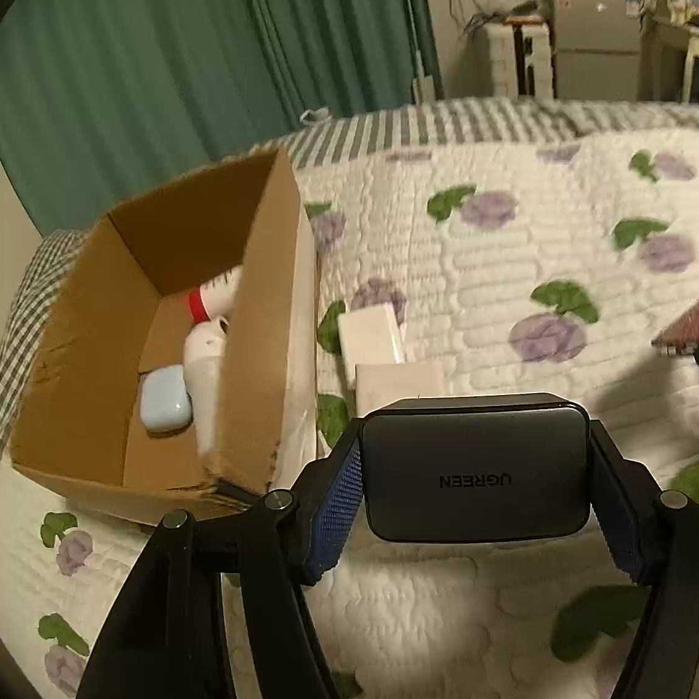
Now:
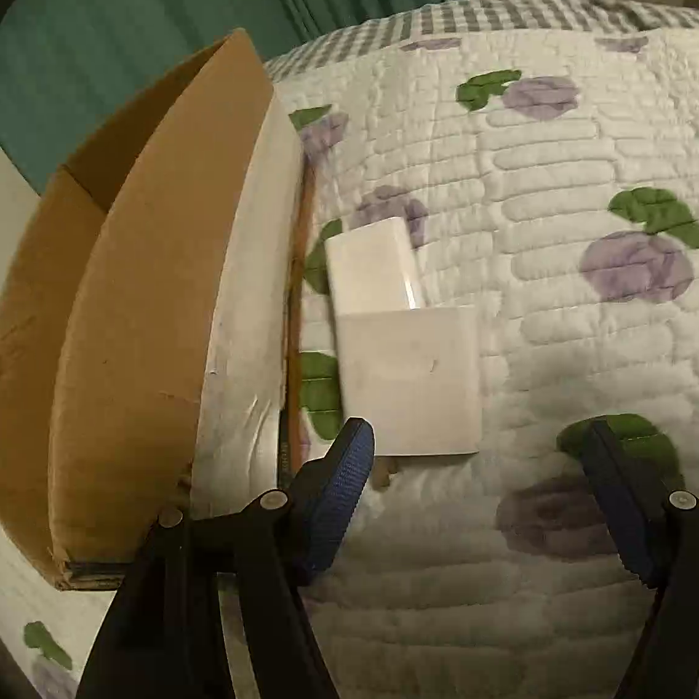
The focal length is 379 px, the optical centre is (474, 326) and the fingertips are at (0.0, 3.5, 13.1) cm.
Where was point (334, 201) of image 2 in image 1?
[337, 286]
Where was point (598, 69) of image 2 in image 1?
[535, 181]
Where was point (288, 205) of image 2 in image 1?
[308, 288]
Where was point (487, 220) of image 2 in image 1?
[447, 307]
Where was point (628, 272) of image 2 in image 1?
[542, 342]
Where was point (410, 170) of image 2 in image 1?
[394, 267]
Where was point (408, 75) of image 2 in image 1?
[391, 187]
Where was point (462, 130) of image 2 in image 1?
[431, 238]
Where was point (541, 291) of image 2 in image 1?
[483, 356]
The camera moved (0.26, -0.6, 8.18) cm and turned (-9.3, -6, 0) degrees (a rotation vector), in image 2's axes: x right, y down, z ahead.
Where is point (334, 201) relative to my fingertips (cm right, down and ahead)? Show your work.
Match in image 1: (337, 286)
Lens distortion: too large to triangulate
Depth by eye: about 19.1 cm
Right of the camera: about -7.7 cm
Down from the camera: about -6.9 cm
Offset = (right, down, depth) - fingertips = (-7.7, -6.9, 19.1) - (0.0, 3.5, 13.1) = (-7.7, -10.4, 6.0) cm
Between the fingers? no
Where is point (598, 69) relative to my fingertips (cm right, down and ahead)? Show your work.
Match in image 1: (535, 181)
Lens distortion: too large to triangulate
Depth by eye: about 19.4 cm
Right of the camera: about 8.0 cm
Down from the camera: about -16.6 cm
Offset = (right, down, depth) - fingertips = (8.0, -16.6, 19.4) - (0.0, 3.5, 13.1) = (8.0, -20.1, 6.3) cm
Between the fingers? no
